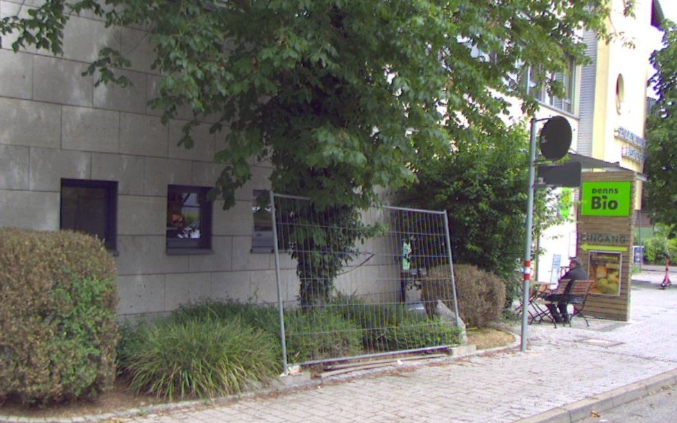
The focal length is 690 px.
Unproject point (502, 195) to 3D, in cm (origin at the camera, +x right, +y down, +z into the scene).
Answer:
(262, -23, 1197)

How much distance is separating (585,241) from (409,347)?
8020 mm

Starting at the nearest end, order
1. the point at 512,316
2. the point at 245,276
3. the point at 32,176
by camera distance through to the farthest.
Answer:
the point at 32,176, the point at 245,276, the point at 512,316

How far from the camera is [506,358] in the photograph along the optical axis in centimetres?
931

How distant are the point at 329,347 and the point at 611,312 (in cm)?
924

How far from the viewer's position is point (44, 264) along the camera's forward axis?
5.16 meters

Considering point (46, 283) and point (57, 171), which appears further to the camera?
point (57, 171)

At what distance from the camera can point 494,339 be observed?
36.5ft

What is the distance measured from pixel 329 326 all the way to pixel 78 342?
10.9 ft

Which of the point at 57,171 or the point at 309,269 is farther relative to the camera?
the point at 309,269

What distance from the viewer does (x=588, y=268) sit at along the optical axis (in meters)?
14.2

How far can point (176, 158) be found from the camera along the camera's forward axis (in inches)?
358

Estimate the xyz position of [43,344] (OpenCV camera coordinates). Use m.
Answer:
(-2.35, 1.02, 5.17)

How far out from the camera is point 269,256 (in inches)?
412

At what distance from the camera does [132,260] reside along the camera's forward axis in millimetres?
8617

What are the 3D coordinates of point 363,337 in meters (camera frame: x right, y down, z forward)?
(0.28, 1.44, 8.28)

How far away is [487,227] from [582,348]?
99.9 inches

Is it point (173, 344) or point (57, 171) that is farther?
point (57, 171)

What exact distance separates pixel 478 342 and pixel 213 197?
4.39m

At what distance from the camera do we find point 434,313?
11701mm

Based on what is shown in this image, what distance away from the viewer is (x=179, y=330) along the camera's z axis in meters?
6.83

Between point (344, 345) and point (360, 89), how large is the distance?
2.83m

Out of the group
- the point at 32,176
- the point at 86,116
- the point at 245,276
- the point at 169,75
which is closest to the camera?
the point at 169,75
